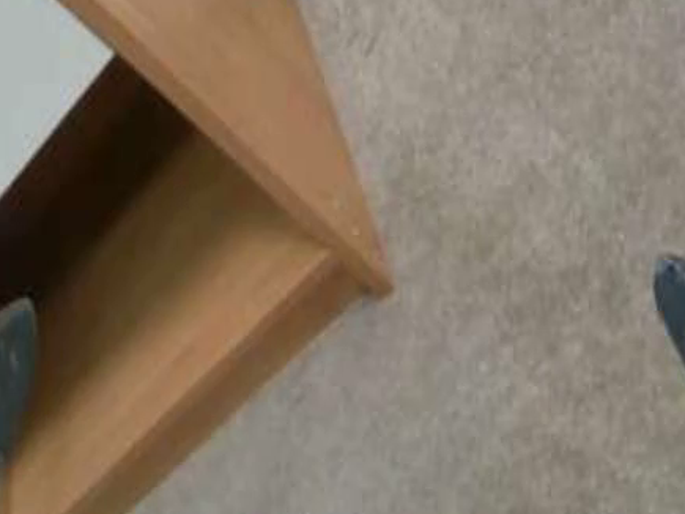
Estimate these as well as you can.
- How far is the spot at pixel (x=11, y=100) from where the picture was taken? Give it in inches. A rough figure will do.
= 17
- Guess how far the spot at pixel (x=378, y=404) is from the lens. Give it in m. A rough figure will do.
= 0.61
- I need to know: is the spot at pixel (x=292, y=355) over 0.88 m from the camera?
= no
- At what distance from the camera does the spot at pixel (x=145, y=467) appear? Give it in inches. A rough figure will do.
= 27
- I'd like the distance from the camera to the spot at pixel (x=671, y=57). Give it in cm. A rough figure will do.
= 56
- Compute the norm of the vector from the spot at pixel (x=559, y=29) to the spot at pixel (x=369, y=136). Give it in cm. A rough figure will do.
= 18
